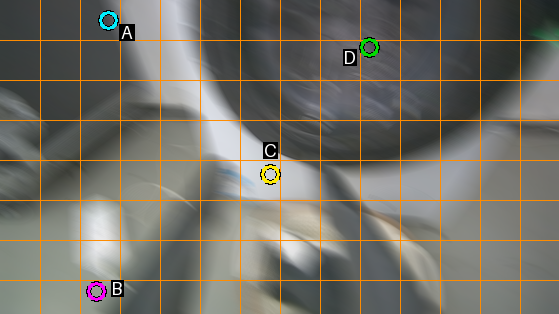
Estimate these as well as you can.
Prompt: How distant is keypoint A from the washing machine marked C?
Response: 97.7 cm

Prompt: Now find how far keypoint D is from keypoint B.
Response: 81.1 cm

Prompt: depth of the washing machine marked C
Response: 55.1 cm

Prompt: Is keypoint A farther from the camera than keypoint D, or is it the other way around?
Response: Keypoint A

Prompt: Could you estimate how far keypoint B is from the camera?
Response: 49.7 cm

